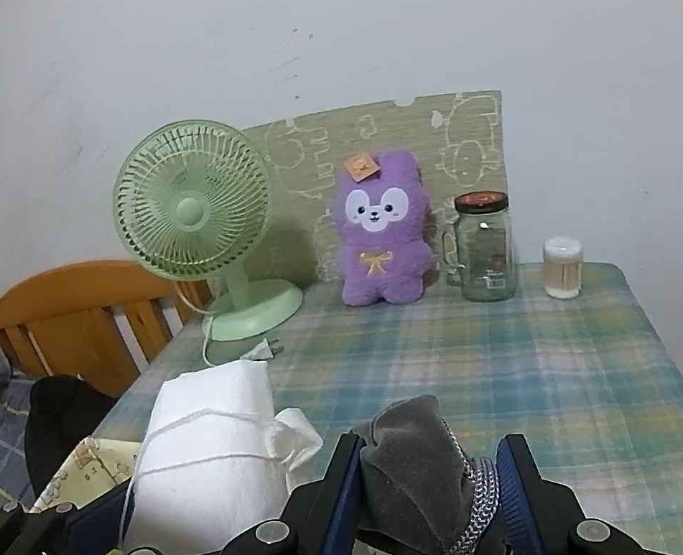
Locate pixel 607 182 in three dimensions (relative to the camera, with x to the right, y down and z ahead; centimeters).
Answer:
(39.6, -16.0, 57.9)

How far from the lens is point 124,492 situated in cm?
13.2

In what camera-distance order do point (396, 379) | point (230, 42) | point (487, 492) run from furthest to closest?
point (230, 42)
point (396, 379)
point (487, 492)

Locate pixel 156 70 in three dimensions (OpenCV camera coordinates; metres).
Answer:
(-0.346, -0.375, 0.686)

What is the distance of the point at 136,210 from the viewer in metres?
0.54

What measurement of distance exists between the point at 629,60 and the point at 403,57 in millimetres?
335

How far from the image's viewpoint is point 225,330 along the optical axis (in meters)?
0.66

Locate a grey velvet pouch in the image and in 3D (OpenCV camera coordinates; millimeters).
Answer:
(416, 488), at (17, 50, 97)

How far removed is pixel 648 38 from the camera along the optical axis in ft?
1.54

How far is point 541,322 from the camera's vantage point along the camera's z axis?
50.8cm

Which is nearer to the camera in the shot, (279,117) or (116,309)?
(279,117)

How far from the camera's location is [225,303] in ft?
2.42

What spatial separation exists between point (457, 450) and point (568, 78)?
0.62 metres

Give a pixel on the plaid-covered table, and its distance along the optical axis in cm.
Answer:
[543,387], 40.0 cm

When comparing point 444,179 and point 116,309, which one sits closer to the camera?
point 444,179

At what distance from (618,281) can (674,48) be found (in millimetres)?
387

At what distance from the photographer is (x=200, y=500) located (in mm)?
122

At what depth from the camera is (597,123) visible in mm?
549

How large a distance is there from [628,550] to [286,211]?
720mm
